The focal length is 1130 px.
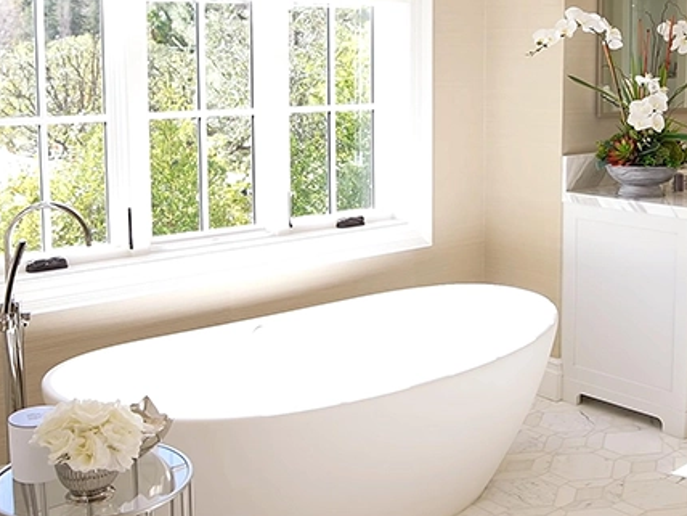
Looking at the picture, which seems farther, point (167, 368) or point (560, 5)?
point (560, 5)

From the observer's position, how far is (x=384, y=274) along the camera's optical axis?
180 inches

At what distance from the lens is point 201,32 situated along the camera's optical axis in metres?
4.00

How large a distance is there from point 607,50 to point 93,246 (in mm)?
2256

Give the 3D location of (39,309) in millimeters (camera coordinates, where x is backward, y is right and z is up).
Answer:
(-3611, -936, -159)

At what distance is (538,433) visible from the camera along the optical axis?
4382 millimetres

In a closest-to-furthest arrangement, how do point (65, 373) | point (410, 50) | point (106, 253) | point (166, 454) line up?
1. point (166, 454)
2. point (65, 373)
3. point (106, 253)
4. point (410, 50)

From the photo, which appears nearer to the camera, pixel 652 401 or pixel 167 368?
pixel 167 368

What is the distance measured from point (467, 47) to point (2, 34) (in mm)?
1959

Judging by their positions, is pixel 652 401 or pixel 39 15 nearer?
pixel 39 15

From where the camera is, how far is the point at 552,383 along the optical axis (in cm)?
477

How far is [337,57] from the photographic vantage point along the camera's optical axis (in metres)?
4.43

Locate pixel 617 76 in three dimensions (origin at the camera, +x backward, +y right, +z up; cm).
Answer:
(-462, 114, 75)

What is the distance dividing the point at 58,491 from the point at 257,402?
1.54m

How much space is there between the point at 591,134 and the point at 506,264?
2.21 ft

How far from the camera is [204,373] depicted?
3.73m

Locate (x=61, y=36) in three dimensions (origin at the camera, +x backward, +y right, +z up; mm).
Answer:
(-3663, -882, 700)

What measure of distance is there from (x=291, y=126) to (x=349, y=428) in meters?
1.62

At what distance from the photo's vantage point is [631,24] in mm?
4784

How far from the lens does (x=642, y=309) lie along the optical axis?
14.4 feet

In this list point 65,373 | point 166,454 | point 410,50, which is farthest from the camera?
point 410,50

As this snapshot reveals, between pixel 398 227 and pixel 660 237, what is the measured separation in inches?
41.6

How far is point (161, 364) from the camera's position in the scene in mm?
3603
